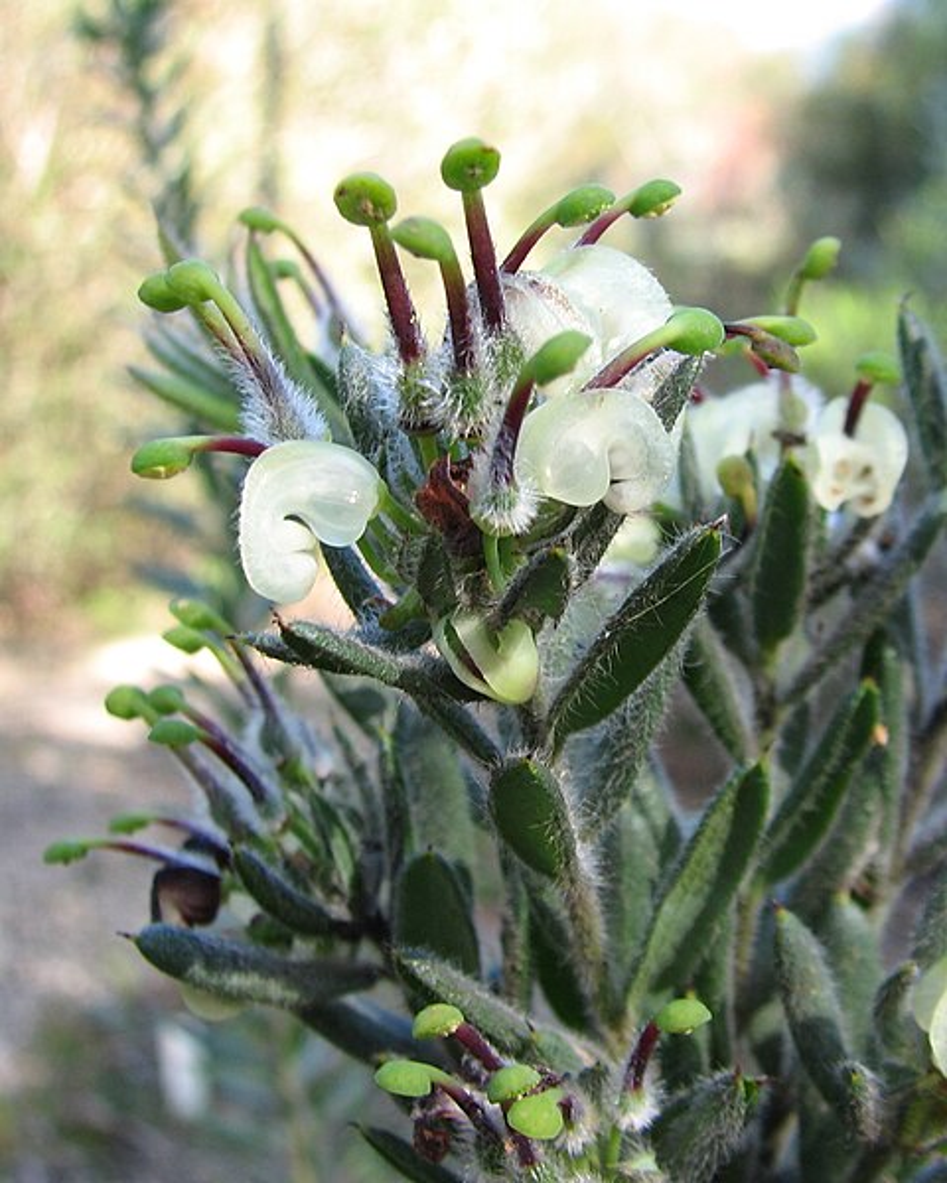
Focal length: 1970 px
measured depth of the flower perianth tube at pixel x=302, y=513: 9 cm
